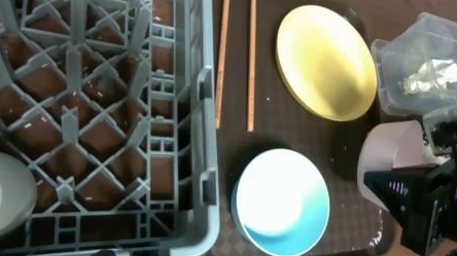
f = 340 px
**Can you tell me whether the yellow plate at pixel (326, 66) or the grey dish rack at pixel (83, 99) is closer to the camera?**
The grey dish rack

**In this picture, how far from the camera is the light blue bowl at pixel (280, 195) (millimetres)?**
417 millimetres

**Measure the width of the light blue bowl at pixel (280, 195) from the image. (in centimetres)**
11.4 centimetres

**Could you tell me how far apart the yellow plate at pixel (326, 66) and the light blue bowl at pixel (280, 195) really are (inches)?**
8.6 inches

